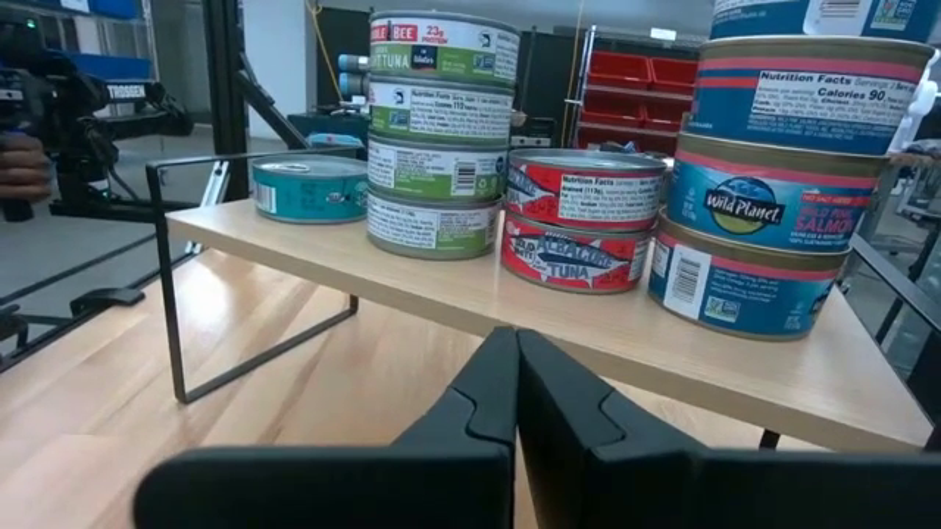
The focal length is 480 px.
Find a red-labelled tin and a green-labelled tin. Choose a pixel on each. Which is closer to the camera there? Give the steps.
Red-labelled tin: at (590, 190), depth ≈ 22.8 cm
Green-labelled tin: at (422, 171), depth ≈ 25.3 cm
Comparison: 22.8 < 25.3
Closer: red-labelled tin
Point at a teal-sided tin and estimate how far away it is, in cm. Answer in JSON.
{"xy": [309, 185], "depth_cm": 30.4}
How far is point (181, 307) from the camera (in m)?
0.49
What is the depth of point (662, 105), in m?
3.88
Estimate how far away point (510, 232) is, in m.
0.26
